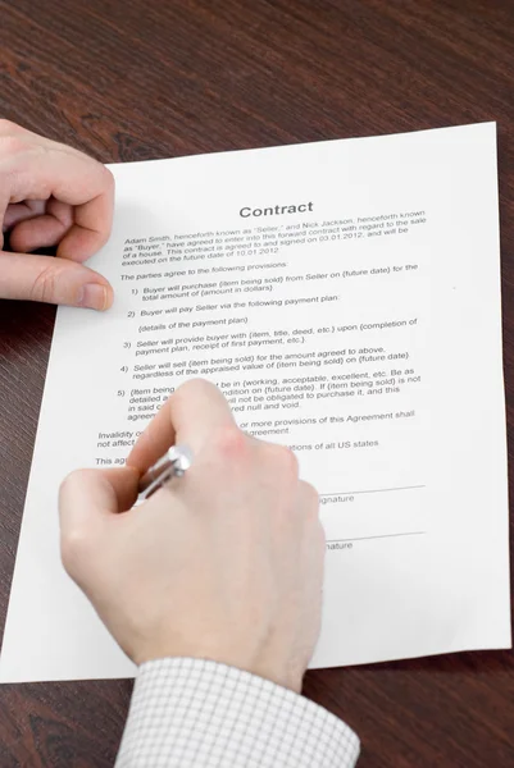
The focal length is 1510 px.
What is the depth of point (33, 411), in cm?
76.8
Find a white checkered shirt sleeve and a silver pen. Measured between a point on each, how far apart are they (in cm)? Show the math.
White checkered shirt sleeve: at (226, 722), depth ~ 61.8 cm
Silver pen: at (164, 470), depth ~ 64.8 cm
Gap across the image ~ 10.5 cm
Depth gap = 64.8 - 61.8 = 3.0 cm
Straight-line distance = sqrt(gap across the image**2 + depth gap**2) = sqrt(10.5**2 + 3.0**2) = 10.9 cm
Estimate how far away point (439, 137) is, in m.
0.80
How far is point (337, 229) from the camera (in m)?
0.79
